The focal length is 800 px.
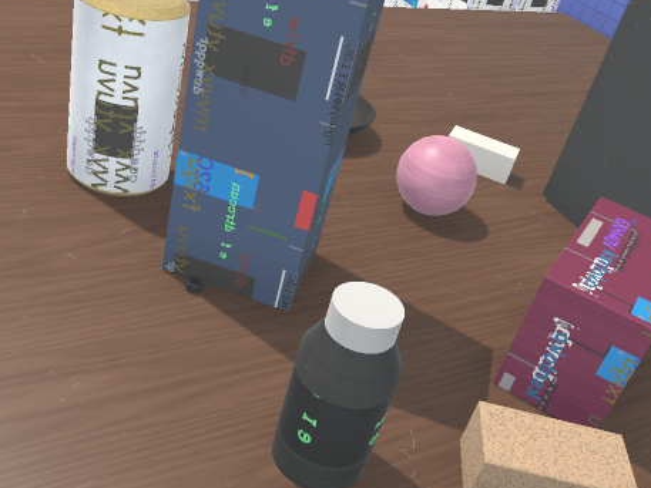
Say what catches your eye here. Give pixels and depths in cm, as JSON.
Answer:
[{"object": "can", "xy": [124, 81], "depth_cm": 46.2}, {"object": "box", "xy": [596, 315], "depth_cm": 39.2}, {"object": "ball", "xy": [436, 175], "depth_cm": 54.4}]

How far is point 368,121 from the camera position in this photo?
63.8 centimetres

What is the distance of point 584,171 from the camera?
1.999ft

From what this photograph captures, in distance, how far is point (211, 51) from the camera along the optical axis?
38.3 cm

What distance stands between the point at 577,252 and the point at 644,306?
4.7 centimetres

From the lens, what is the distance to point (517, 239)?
58.1 cm

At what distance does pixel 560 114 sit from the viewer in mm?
820

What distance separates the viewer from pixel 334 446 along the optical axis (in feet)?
1.086

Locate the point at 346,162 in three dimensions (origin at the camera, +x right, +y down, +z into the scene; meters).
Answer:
(0.017, -0.063, 0.621)

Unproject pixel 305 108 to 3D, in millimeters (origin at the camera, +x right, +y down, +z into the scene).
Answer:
(-10, -65, 386)

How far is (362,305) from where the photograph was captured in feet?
1.038

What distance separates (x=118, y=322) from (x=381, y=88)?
434 millimetres

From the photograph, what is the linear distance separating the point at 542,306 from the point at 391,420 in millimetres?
96

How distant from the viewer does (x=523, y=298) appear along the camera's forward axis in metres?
0.518

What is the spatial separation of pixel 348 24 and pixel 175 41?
14.4 centimetres
